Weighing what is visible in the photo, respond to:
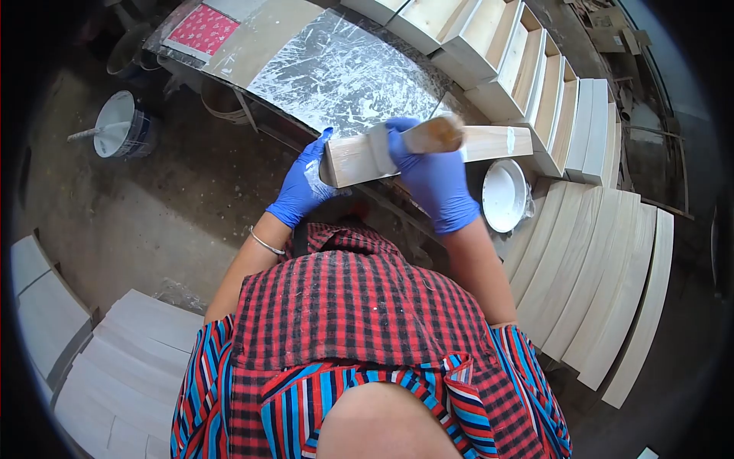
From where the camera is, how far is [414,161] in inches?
8.84

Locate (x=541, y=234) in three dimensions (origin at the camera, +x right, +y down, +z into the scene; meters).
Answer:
(0.583, -0.030, 0.661)

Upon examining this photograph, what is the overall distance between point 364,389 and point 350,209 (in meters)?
1.02

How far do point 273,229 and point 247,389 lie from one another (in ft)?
0.81

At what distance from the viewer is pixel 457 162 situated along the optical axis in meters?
0.24

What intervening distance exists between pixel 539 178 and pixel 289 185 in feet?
3.10

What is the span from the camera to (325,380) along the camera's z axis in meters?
0.14

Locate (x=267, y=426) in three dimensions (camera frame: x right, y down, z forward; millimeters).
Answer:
(-65, 114, 102)

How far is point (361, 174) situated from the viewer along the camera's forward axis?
0.36m

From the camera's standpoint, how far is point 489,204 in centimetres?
66.0

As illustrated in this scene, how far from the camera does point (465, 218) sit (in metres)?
0.25

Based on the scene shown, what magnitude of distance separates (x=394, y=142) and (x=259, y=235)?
0.753 feet

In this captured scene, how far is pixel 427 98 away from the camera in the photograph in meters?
0.52

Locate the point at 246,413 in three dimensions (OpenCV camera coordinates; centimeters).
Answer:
(-8.6, 11.7, 11.2)

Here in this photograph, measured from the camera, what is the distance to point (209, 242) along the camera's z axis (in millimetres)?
1012

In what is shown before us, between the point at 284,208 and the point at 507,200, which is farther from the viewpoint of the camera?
the point at 507,200

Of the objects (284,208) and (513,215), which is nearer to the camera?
(284,208)

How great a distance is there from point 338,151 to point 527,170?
0.82 meters

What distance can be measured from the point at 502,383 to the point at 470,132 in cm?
45.4

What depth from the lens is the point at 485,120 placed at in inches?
24.34
